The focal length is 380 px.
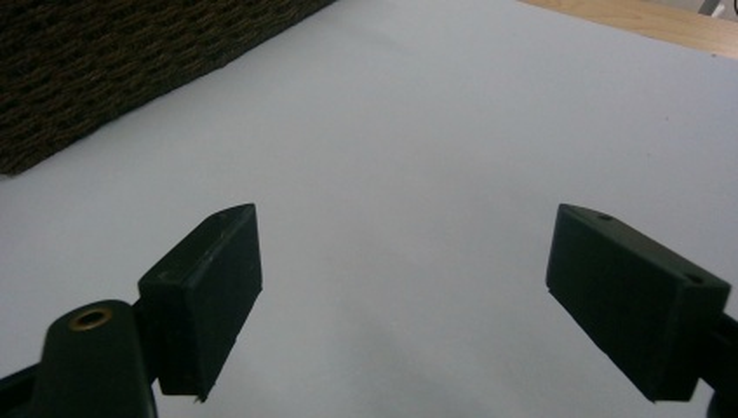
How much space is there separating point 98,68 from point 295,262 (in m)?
0.221

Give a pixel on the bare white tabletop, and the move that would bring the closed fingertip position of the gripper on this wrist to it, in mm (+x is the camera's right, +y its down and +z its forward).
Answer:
(418, 148), offset (25, -47, 144)

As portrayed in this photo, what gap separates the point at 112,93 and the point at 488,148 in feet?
0.954

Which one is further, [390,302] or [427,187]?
[427,187]

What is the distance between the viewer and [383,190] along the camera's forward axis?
0.784ft

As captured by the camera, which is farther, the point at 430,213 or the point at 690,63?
the point at 690,63

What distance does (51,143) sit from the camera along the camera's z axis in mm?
287

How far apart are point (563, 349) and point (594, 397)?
0.072 ft

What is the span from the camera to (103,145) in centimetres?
29.5

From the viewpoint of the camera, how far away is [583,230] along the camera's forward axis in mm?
88

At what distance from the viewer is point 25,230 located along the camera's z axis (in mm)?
250

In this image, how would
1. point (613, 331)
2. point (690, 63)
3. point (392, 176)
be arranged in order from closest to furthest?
point (613, 331) < point (392, 176) < point (690, 63)

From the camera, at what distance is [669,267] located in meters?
0.068

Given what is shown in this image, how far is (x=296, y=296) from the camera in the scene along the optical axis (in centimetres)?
20.3

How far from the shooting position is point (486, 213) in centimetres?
22.1

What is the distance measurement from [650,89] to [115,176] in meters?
0.389

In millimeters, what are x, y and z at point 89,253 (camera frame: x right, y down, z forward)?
(-173, 28, 233)

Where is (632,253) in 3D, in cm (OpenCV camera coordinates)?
(5.2, 0.9, 7.4)
